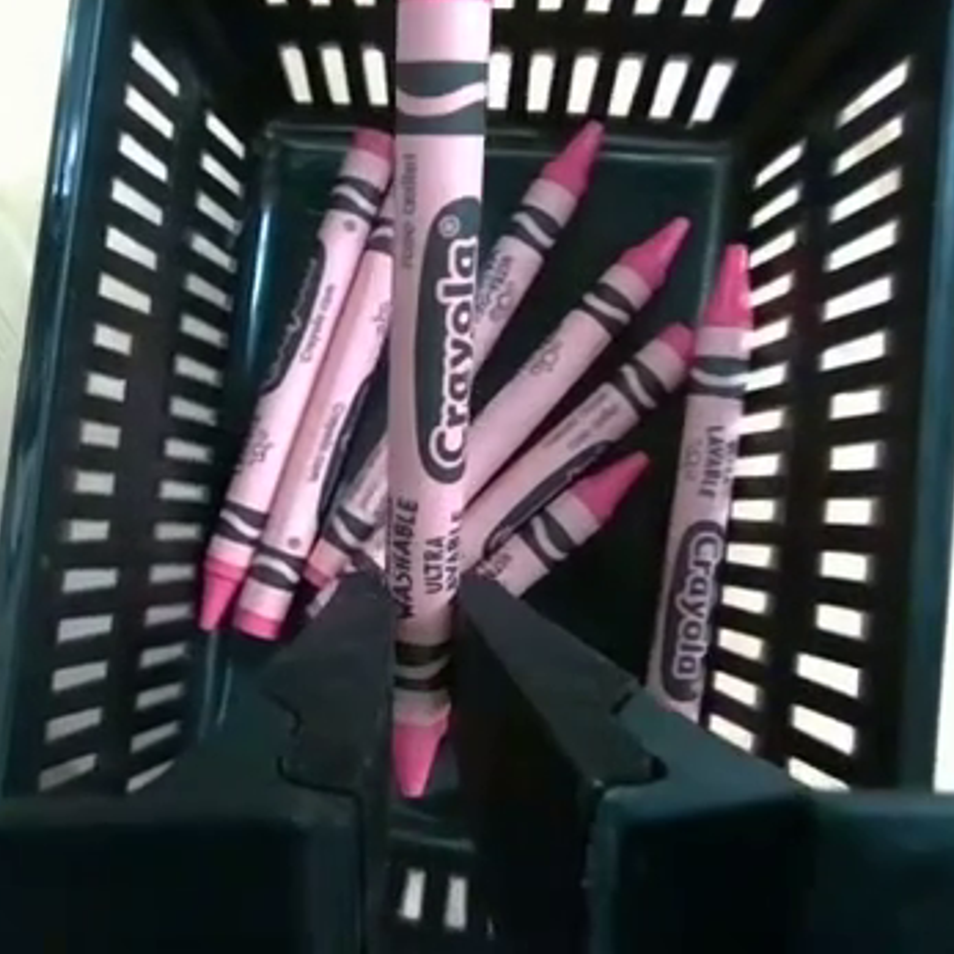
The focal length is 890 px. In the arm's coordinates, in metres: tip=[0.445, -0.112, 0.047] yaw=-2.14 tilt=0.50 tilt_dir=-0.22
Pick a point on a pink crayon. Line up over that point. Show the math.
Pink crayon: pixel (433, 378)
Spot straight below the gripper: (458, 594)
Gap right in the picture ~ 0.002 m
Gap up in the picture ~ 0.024 m
Picture right, in the arm's axes = (cos(yaw), sin(yaw)) = (cos(-2.14), sin(-2.14)) = (-0.539, -0.842)
Picture up, in the arm's axes = (-sin(yaw), cos(yaw)) = (0.842, -0.539)
Move = gap right * picture right + gap up * picture up = 0.002 * (-0.539, -0.842) + 0.024 * (0.842, -0.539) = (0.019, -0.015) m
Target = tip + move = (0.445, -0.112) + (0.019, -0.015) = (0.464, -0.127) m
Length of the move = sqrt(0.019**2 + (-0.015)**2) = 0.024 m
Lined up before the move (within 0.02 m)? 0.024 >= 0.02, so no
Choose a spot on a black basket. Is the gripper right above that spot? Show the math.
Black basket: pixel (78, 444)
Spot straight below the gripper: (458, 594)
Gap right in the picture ~ -0.049 m
Gap up in the picture ~ 0.021 m
Picture right, in the arm's axes = (cos(yaw), sin(yaw)) = (cos(-2.14), sin(-2.14)) = (-0.539, -0.842)
Picture up, in the arm's axes = (-sin(yaw), cos(yaw)) = (0.842, -0.539)
Move = gap right * picture right + gap up * picture up = -0.049 * (-0.539, -0.842) + 0.021 * (0.842, -0.539) = (0.044, 0.030) m
Target = tip + move = (0.445, -0.112) + (0.044, 0.030) = (0.489, -0.082) m
Length of the move = sqrt(0.044**2 + 0.030**2) = 0.053 m
Lined up (within 0.02 m)? 0.053 >= 0.02, so no
